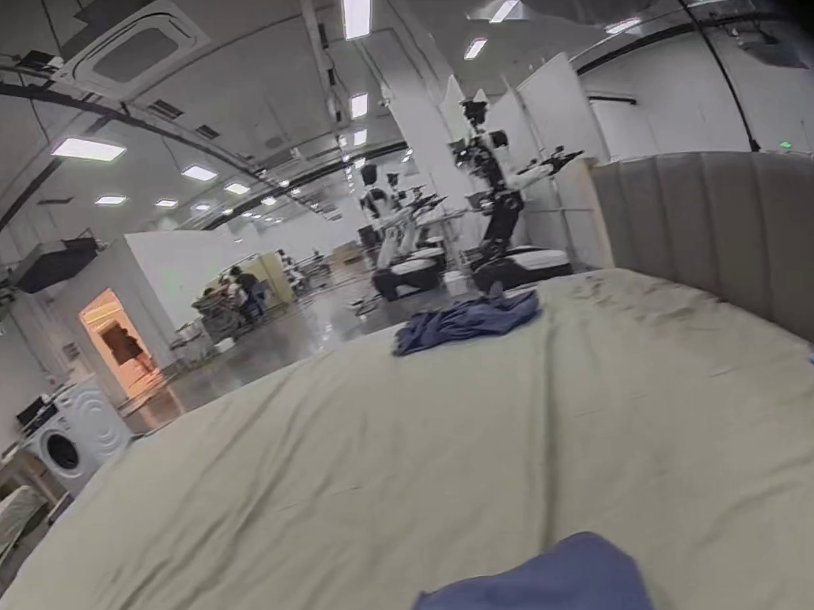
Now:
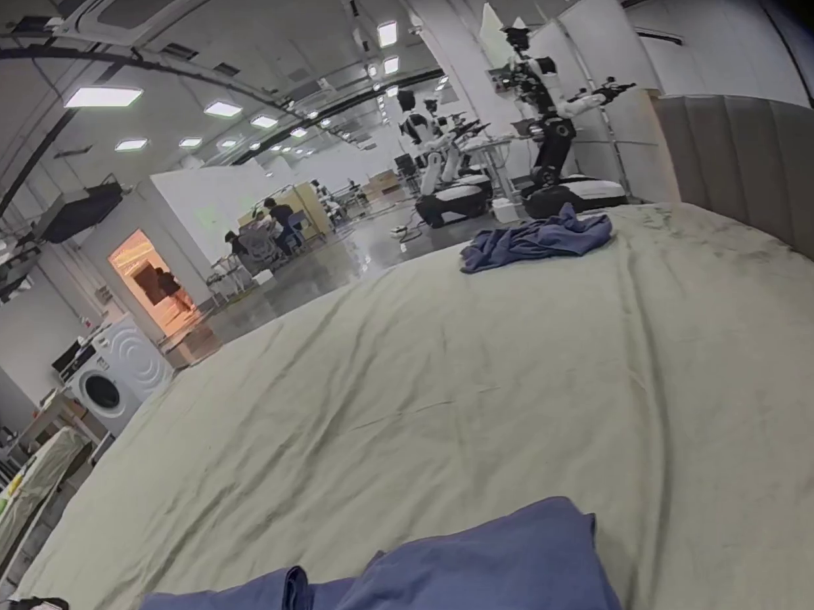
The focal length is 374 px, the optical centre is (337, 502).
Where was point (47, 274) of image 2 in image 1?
[19, 324]
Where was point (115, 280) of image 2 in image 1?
[83, 337]
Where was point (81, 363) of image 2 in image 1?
[44, 420]
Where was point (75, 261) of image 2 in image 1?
[46, 314]
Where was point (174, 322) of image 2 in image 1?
[137, 384]
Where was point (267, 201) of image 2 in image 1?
[233, 269]
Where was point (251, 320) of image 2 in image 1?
[212, 387]
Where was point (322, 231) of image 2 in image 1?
[284, 301]
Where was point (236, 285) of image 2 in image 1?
[198, 351]
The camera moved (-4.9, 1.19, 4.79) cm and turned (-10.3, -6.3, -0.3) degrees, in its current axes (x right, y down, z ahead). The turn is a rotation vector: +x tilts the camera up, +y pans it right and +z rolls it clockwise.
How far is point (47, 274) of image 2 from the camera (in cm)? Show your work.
In image 1: (19, 324)
Lens distortion: too large to triangulate
Depth by eye ≈ 529.3 cm
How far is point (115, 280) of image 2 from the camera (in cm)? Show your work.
In image 1: (83, 337)
Lens distortion: too large to triangulate
Depth by eye ≈ 612.3 cm
